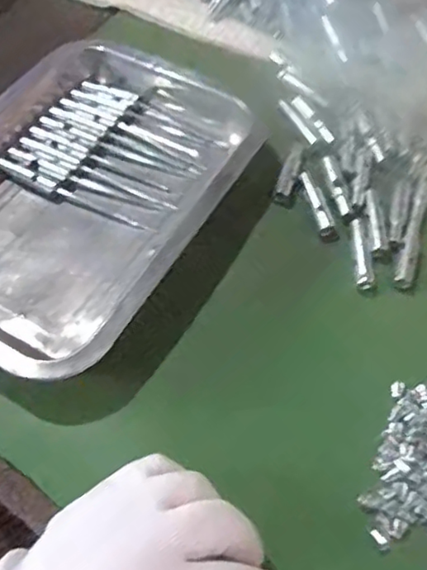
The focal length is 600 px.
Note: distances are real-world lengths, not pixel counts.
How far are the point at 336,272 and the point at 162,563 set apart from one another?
0.688ft

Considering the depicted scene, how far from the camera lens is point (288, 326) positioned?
380 mm

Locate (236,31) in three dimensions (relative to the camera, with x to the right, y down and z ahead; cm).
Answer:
(2.0, -22.0, 52.2)

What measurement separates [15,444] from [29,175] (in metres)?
0.192

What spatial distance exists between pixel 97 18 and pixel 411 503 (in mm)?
469

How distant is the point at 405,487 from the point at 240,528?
0.101 meters

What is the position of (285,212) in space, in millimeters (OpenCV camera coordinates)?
(50, -51, 423)

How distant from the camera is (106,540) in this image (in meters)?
0.278

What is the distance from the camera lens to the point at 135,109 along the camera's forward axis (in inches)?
18.47

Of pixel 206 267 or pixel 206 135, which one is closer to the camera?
pixel 206 267

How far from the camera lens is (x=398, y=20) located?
51.2 cm

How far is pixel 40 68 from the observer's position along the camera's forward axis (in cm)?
46.3

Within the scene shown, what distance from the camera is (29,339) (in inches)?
14.48

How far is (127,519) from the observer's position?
0.923 ft

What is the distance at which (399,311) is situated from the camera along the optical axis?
0.390 metres

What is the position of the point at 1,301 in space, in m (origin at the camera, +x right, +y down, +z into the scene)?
(-0.138, 0.011, 0.388)

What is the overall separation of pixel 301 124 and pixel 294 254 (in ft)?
0.384

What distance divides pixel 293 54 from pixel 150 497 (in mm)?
374

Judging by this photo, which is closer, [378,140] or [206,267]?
[206,267]

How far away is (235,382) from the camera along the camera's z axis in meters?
0.370
